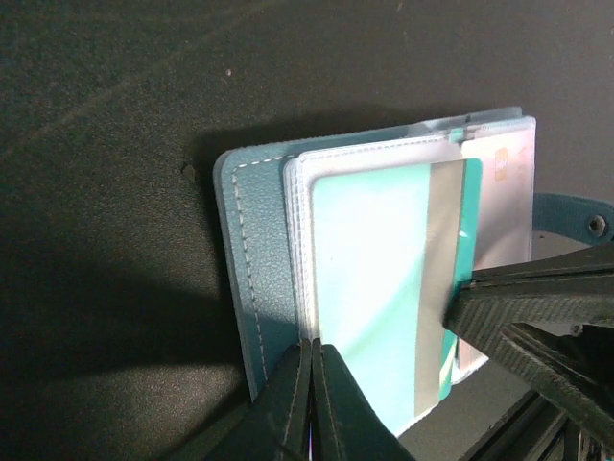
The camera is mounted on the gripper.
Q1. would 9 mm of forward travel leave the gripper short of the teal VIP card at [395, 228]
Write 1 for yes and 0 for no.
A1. 1

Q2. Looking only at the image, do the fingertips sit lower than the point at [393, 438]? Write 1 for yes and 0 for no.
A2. 0

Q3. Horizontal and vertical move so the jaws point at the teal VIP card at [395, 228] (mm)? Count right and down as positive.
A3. (+23, -29)

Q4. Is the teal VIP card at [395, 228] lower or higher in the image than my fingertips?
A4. higher

